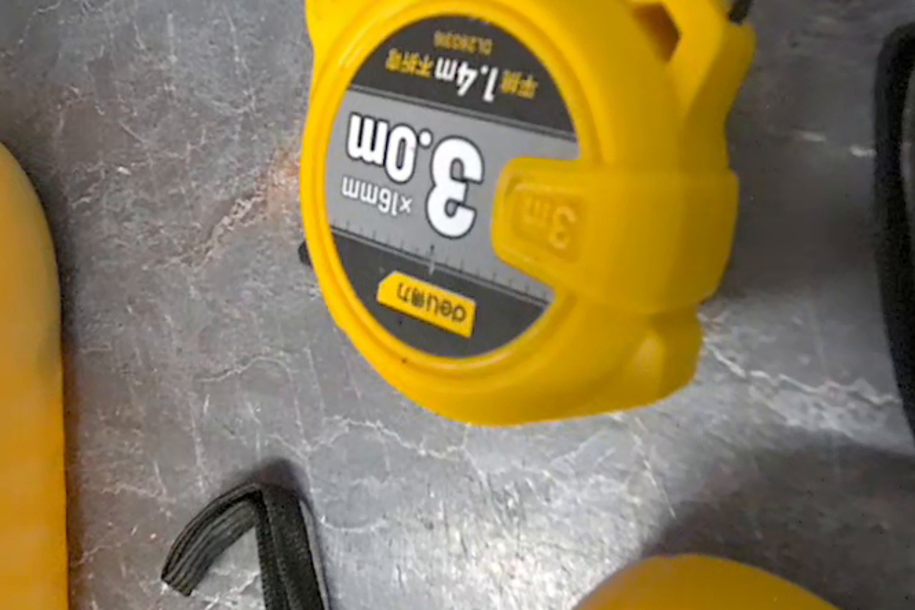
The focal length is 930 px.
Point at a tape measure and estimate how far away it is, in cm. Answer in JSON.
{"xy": [520, 183], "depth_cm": 11.0}
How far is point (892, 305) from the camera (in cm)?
10.9
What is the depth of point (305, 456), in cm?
18.6
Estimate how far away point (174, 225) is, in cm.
20.5
